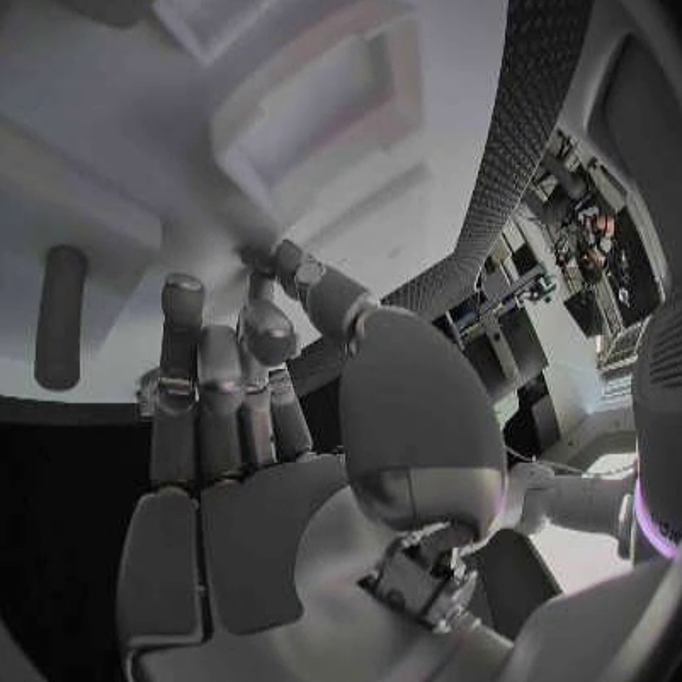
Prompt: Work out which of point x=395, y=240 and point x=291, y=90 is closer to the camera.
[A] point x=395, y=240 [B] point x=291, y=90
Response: [B] point x=291, y=90

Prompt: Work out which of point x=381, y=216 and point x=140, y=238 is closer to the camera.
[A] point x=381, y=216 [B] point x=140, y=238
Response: [B] point x=140, y=238

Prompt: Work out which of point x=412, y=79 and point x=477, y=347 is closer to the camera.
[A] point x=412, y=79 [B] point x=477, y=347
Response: [A] point x=412, y=79

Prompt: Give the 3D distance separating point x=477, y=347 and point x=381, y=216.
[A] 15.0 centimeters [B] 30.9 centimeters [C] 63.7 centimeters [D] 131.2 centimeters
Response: [D] 131.2 centimeters

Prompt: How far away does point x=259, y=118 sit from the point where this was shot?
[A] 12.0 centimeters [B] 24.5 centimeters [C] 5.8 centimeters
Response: [C] 5.8 centimeters

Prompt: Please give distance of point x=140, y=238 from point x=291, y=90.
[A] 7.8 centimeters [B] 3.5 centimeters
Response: [A] 7.8 centimeters

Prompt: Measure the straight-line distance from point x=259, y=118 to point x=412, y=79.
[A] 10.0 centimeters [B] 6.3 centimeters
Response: [B] 6.3 centimeters

